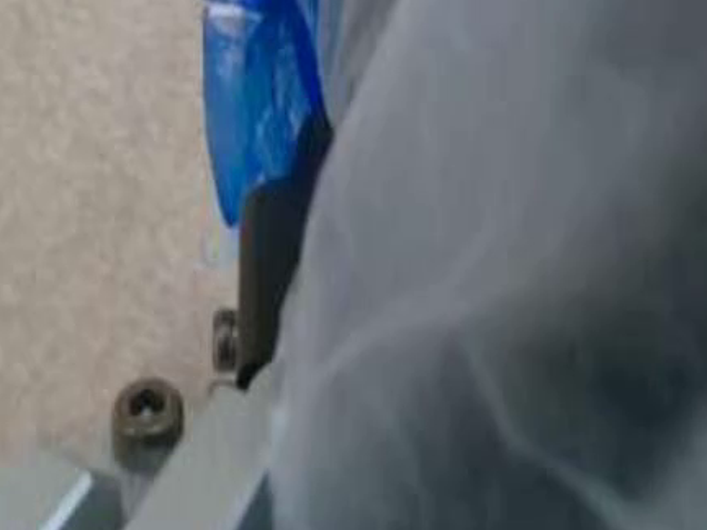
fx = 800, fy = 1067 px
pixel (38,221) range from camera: 41.0 cm
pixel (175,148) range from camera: 44.0 cm
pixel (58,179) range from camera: 41.2 cm
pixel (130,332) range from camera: 44.1 cm
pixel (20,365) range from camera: 41.5 cm
